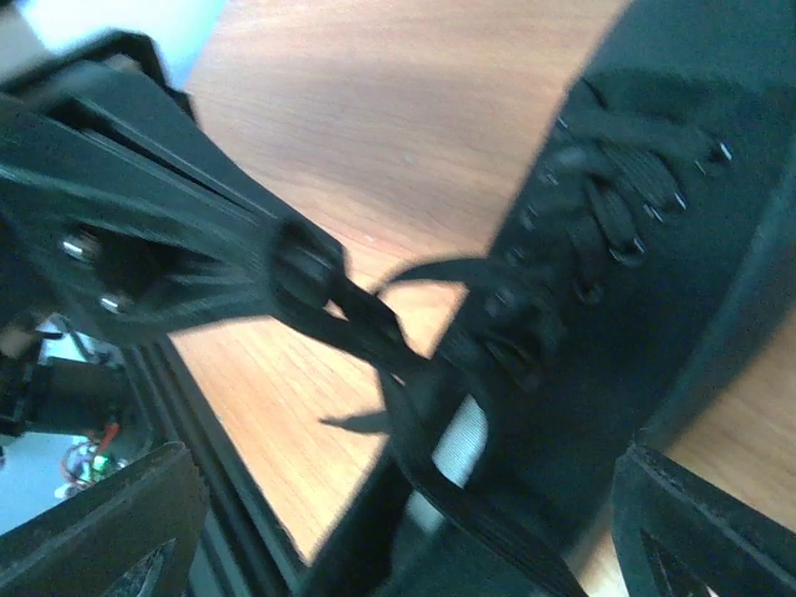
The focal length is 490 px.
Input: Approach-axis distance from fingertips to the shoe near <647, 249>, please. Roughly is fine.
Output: That'd be 2 inches.
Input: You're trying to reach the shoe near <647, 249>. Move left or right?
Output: Right, judging by the image.
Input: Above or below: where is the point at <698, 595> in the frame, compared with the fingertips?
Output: The point at <698, 595> appears below the fingertips in the frame.
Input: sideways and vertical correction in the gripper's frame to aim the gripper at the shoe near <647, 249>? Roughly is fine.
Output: Go 3 inches right and 1 inch up.
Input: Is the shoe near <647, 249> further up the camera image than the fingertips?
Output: Yes.
